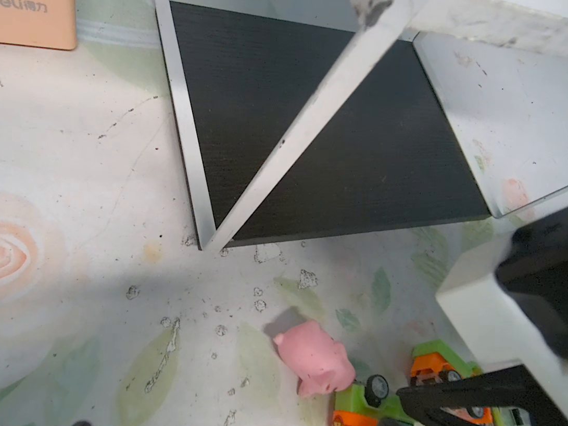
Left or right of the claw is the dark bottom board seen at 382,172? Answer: right
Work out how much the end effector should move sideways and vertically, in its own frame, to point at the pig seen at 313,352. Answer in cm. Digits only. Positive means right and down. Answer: (+4.7, +6.9)
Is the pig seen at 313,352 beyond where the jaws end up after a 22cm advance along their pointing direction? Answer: no
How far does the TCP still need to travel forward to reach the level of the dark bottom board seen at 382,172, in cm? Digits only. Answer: 21.7
